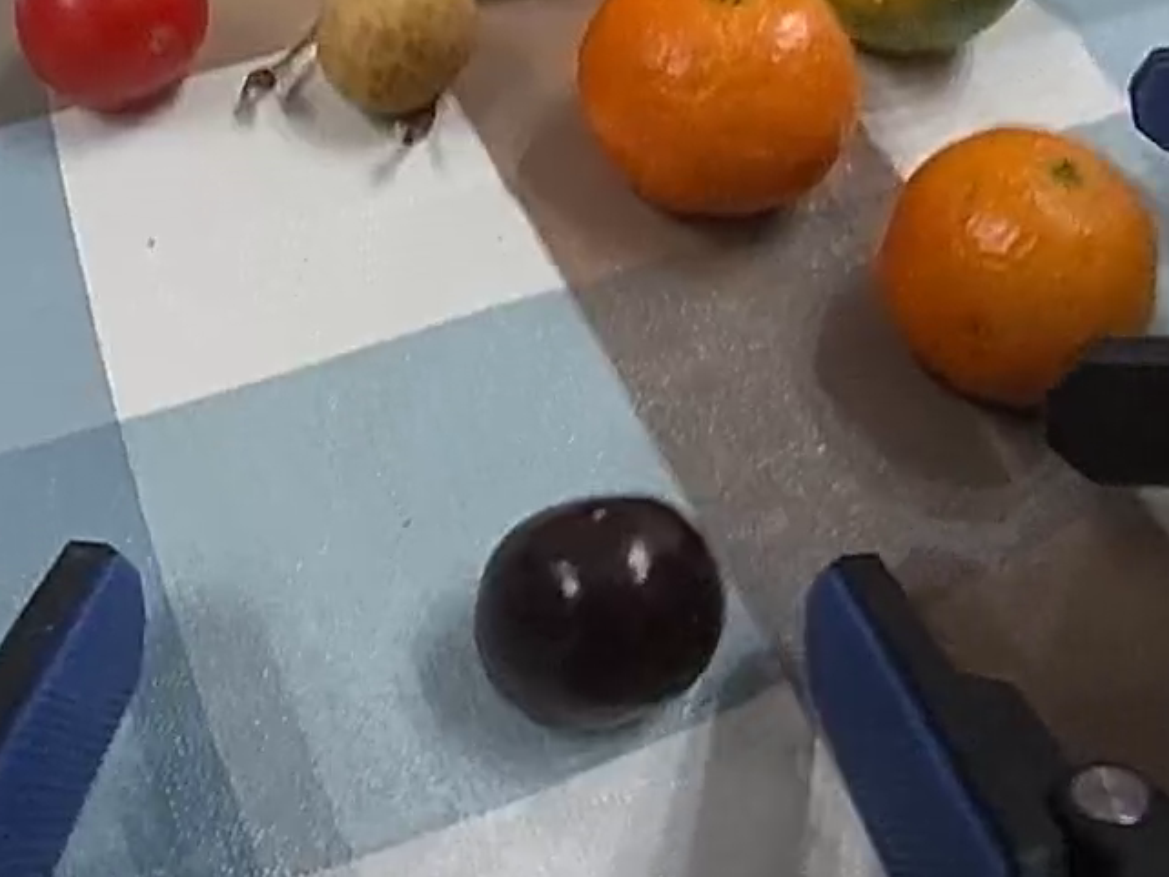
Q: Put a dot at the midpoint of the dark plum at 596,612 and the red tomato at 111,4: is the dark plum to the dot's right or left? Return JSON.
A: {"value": "right"}
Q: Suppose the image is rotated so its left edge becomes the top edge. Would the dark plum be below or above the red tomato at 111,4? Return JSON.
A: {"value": "below"}
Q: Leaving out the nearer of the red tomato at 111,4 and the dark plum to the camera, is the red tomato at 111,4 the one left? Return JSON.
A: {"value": "yes"}
